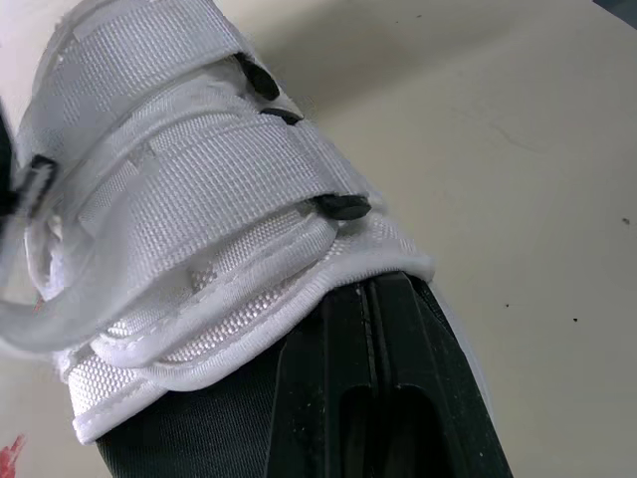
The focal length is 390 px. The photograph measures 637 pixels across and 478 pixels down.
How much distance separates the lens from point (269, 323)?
7.3 centimetres

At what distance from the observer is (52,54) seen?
0.099m

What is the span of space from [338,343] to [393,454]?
1.9cm

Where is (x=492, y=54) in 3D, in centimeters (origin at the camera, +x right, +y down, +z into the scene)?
(7.3, -8.0, 16.6)

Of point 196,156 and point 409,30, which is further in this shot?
point 409,30

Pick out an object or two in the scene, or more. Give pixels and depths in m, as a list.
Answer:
- straps (200, 200): 0.075 m

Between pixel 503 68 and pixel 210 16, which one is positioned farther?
pixel 503 68

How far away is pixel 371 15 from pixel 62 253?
0.590 ft

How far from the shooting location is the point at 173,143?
8.5 cm

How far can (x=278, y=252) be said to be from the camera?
76 millimetres

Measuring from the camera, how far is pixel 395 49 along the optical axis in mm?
182

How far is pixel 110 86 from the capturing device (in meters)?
0.094

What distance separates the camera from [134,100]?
0.093 meters

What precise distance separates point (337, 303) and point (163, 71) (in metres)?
0.069

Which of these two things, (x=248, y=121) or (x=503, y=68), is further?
(x=503, y=68)

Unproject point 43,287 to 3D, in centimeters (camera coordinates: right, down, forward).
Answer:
(-6.9, 1.2, 9.6)

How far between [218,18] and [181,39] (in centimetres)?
1.3

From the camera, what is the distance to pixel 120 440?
0.283ft
